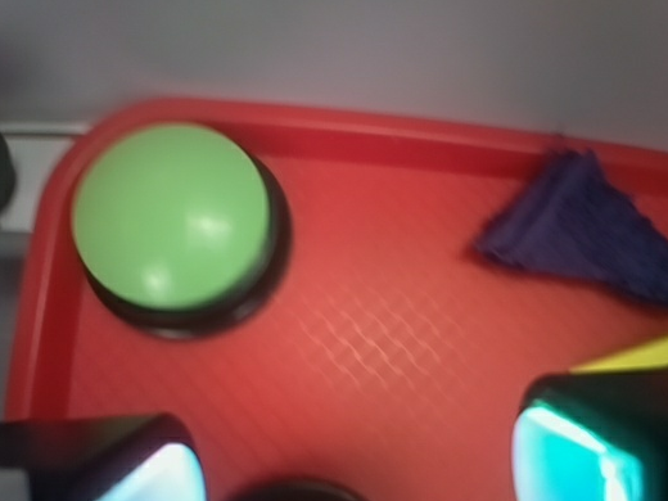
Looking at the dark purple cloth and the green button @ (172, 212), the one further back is the dark purple cloth.
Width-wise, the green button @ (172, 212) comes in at 68 mm.
